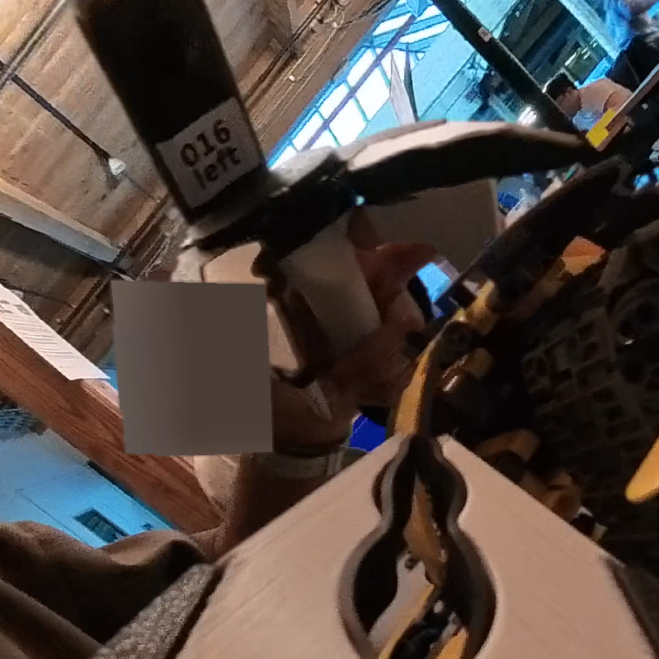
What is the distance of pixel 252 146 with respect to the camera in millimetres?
332

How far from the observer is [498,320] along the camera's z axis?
172mm

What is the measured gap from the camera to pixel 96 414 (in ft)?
6.789

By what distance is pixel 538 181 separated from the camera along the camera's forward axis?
184.2 cm

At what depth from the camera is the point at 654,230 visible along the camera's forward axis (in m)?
0.139

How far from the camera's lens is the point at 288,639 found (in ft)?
0.255
